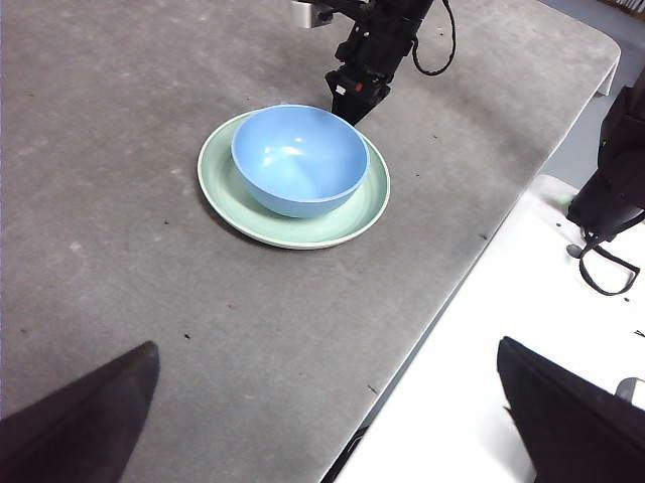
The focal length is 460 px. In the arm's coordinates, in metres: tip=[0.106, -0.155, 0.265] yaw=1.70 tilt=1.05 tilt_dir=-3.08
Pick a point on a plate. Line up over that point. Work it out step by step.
Plate: at (227, 196)
Spot straight below the gripper: below the picture
Offset right in the picture ≈ -0.079 m
Offset up in the picture ≈ 0.275 m
Picture right, in the arm's axes = (cos(yaw), sin(yaw)) = (cos(1.70), sin(1.70)) = (-0.129, 0.992)
Picture up, in the arm's axes = (-sin(yaw), cos(yaw)) = (-0.992, -0.129)
Move = offset right · picture right + offset up · picture up = -0.079 · (-0.129, 0.992) + 0.275 · (-0.992, -0.129) = (-0.263, -0.114) m
Goal = tip + move = (0.106, -0.155) + (-0.263, -0.114) = (-0.157, -0.269) m
Length of the move = √((-0.263)² + (-0.114)²) = 0.287 m
Lined up before moving (within 0.02 m)? 0.287 ≥ 0.02, so no
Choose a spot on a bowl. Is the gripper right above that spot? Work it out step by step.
Bowl: at (299, 155)
Spot straight below the gripper: below the picture
Offset right in the picture ≈ -0.008 m
Offset up in the picture ≈ 0.340 m
Picture right, in the arm's axes = (cos(yaw), sin(yaw)) = (cos(1.70), sin(1.70)) = (-0.129, 0.992)
Picture up, in the arm's axes = (-sin(yaw), cos(yaw)) = (-0.992, -0.129)
Move = offset right · picture right + offset up · picture up = -0.008 · (-0.129, 0.992) + 0.340 · (-0.992, -0.129) = (-0.336, -0.052) m
Goal = tip + move = (0.106, -0.155) + (-0.336, -0.052) = (-0.230, -0.207) m
Length of the move = √((-0.336)² + (-0.052)²) = 0.340 m
Lined up (within 0.02 m)? 0.340 ≥ 0.02, so no
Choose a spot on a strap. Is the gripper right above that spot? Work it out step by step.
Strap: at (584, 269)
Spot straight below the gripper: below the picture
Offset right in the picture ≈ 0.297 m
Offset up in the picture ≈ 0.230 m
Picture right, in the arm's axes = (cos(yaw), sin(yaw)) = (cos(1.70), sin(1.70)) = (-0.129, 0.992)
Picture up, in the arm's axes = (-sin(yaw), cos(yaw)) = (-0.992, -0.129)
Move = offset right · picture right + offset up · picture up = 0.297 · (-0.129, 0.992) + 0.230 · (-0.992, -0.129) = (-0.266, 0.265) m
Goal = tip + move = (0.106, -0.155) + (-0.266, 0.265) = (-0.160, 0.110) m
Length of the move = √((-0.266)² + 0.265²) = 0.375 m
Lined up (within 0.02 m)? 0.375 ≥ 0.02, so no
